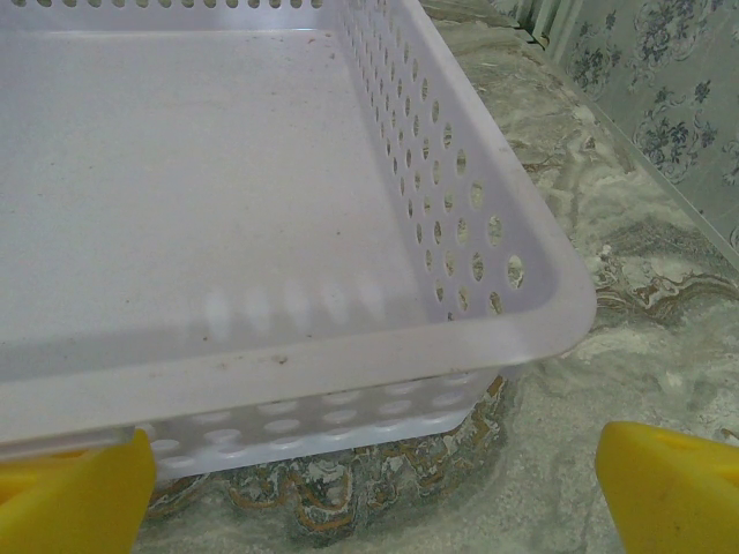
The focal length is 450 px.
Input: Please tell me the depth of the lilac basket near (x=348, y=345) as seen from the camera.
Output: 80 mm
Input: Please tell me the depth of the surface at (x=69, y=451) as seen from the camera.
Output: 79 mm
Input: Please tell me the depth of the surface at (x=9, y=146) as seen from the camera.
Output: 228 mm
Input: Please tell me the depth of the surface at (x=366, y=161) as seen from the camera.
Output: 239 mm
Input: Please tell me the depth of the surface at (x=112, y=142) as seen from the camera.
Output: 234 mm
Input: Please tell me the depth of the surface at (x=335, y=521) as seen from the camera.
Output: 136 mm
